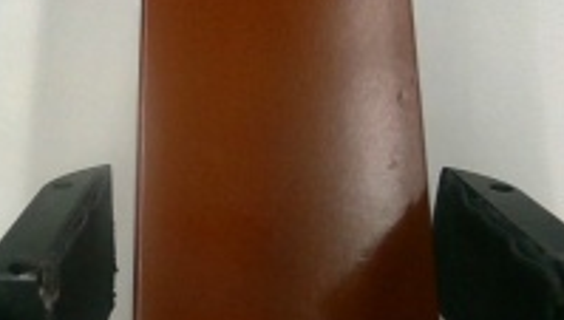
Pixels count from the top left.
What distance separates the box seen at column 279, row 199 from the camera in mm? Just the number.
86

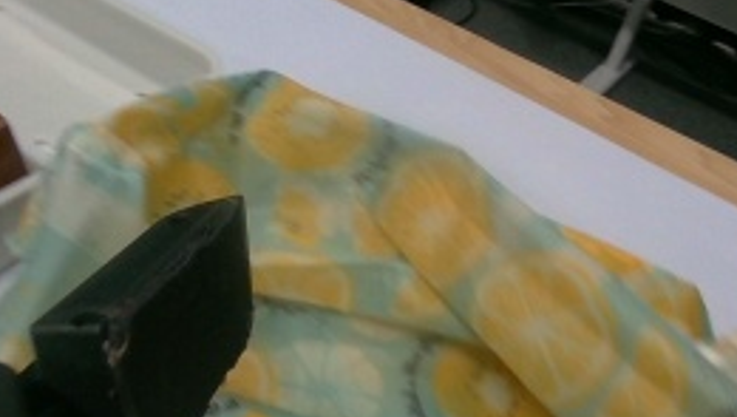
What distance separates the white tray seen at column 12, row 21 from the camera in mm? Just the number.
369

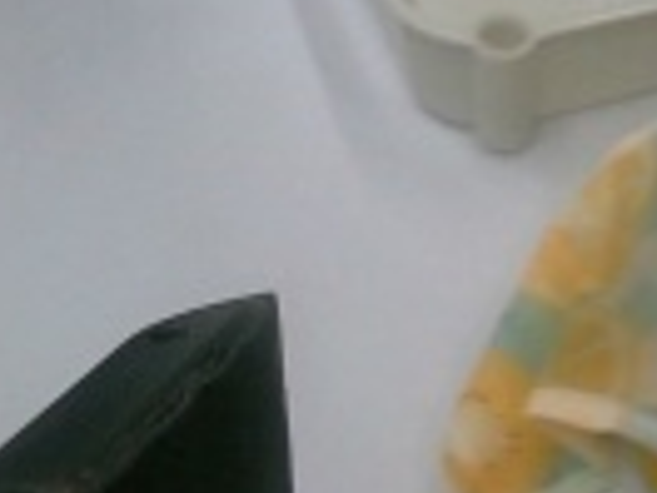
What distance separates pixel column 52, row 336 from the camera in mm? Just the number.
280

